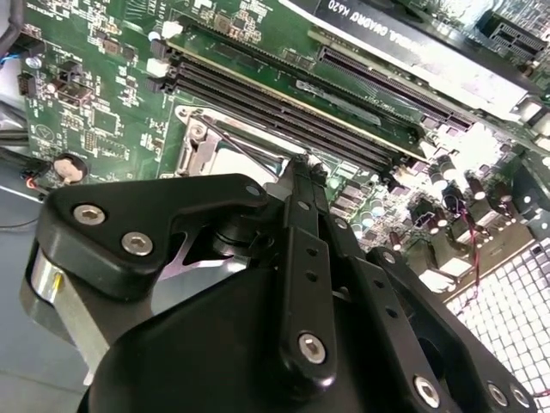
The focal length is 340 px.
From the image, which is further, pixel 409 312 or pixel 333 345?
pixel 409 312

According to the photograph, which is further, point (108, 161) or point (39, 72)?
point (108, 161)

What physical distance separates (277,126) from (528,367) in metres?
0.18

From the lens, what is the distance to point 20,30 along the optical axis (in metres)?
0.17

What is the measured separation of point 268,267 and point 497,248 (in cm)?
18.5

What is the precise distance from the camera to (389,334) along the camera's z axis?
74 millimetres

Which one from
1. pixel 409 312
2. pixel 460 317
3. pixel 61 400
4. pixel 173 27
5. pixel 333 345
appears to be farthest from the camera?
pixel 460 317

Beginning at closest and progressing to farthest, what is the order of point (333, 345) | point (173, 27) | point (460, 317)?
point (333, 345) → point (173, 27) → point (460, 317)

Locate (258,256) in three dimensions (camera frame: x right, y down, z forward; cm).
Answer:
(-0.5, 1.6, 10.8)

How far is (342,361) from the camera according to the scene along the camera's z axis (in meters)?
0.07

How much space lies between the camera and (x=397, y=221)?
0.787 feet

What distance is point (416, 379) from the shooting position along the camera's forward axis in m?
0.07

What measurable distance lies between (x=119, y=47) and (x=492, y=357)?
0.689 ft

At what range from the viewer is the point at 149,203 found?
85 mm

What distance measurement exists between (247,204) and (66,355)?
0.576 feet

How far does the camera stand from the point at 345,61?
0.533 ft

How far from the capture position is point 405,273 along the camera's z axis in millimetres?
114

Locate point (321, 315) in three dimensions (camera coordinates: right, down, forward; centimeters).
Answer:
(1.0, 2.3, 7.1)

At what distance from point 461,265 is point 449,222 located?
30mm

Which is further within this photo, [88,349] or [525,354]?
[525,354]

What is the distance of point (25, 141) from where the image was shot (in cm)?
24.6

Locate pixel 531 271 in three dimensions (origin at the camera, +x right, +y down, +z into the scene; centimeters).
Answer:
(14.2, 3.7, 18.6)

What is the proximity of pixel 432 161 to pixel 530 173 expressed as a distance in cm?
5.1
